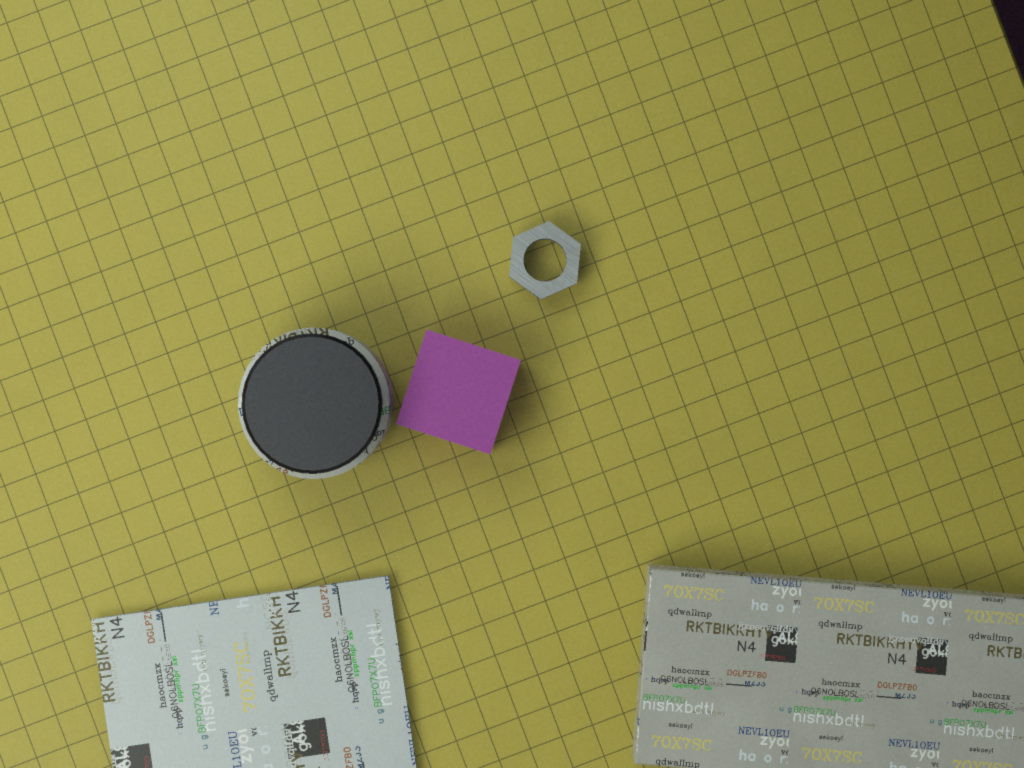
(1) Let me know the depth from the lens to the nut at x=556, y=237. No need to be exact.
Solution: Approx. 7 ft
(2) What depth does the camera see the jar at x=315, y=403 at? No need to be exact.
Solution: Approx. 6 ft
